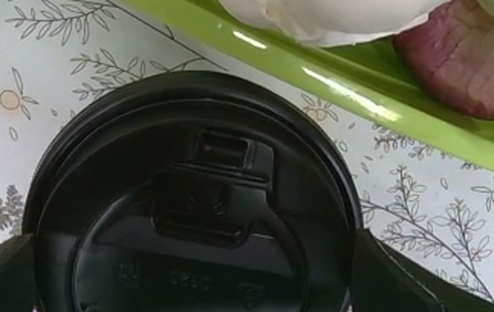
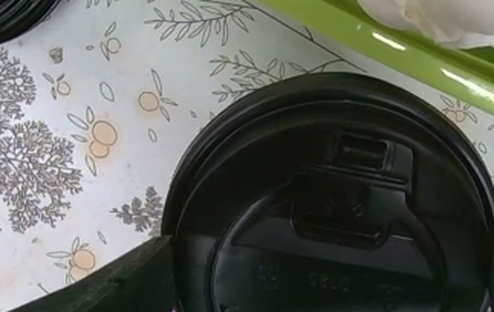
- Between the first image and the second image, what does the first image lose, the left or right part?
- Left.
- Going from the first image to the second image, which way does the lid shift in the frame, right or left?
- Right.
